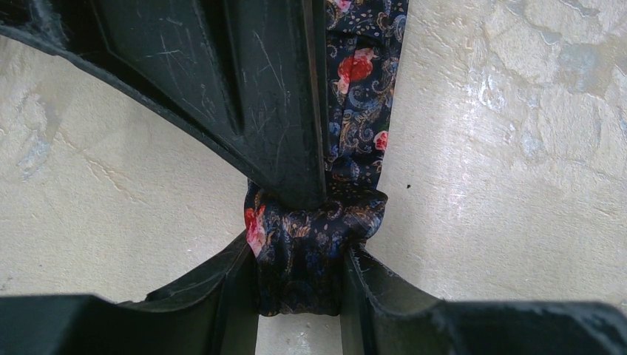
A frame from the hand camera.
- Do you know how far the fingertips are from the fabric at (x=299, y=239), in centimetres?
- That's about 3.2 centimetres.
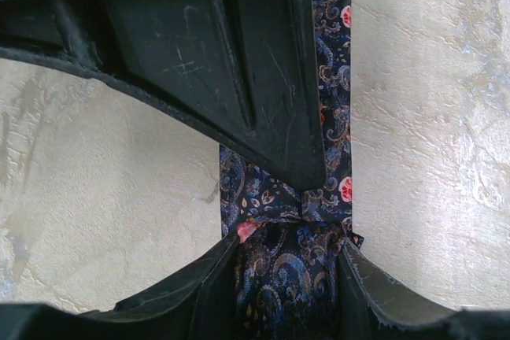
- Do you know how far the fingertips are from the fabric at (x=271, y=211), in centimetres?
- That's about 1.7 centimetres.
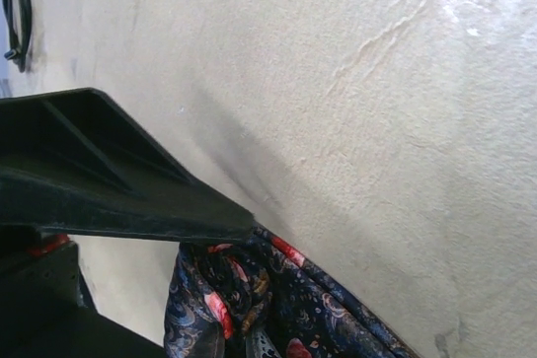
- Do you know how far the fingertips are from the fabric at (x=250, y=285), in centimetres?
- That's about 1.7 centimetres.
